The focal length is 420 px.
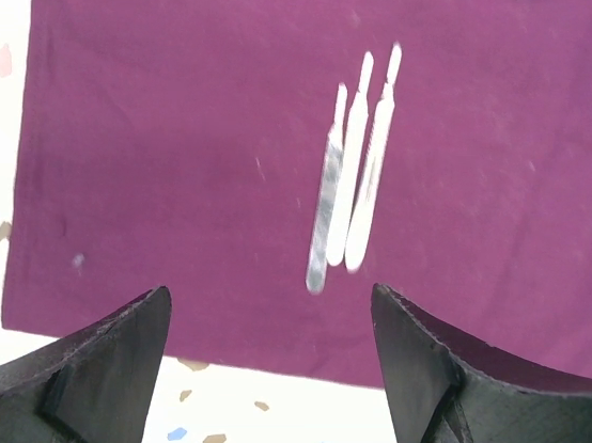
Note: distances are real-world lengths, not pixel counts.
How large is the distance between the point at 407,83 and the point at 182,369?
228 millimetres

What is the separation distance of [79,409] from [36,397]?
0.02m

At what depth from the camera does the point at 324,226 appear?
25.7 centimetres

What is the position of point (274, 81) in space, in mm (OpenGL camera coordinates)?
(-12, 79, -234)

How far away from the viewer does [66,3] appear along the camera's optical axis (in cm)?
21.5

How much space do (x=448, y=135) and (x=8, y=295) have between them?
0.924ft

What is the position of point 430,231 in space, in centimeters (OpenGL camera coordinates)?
(8.5, -0.6, -26.4)

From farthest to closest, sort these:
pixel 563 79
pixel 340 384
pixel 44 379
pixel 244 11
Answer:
pixel 340 384 > pixel 563 79 > pixel 244 11 > pixel 44 379

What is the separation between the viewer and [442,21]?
23.6 centimetres

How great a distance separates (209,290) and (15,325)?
120 millimetres

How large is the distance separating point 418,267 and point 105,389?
21.4cm

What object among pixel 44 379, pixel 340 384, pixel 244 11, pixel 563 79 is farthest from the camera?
pixel 340 384

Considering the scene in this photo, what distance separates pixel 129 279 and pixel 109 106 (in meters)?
0.10

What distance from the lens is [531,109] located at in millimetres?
252

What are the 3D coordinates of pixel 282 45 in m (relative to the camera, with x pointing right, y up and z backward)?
(-0.007, 0.098, -0.230)

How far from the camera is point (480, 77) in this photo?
0.803 feet

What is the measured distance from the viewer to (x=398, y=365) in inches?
4.52

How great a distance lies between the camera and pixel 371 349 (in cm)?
28.0

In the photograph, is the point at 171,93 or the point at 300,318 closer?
the point at 171,93

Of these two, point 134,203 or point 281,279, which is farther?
point 281,279

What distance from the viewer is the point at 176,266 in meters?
0.25

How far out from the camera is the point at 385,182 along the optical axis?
0.25 meters
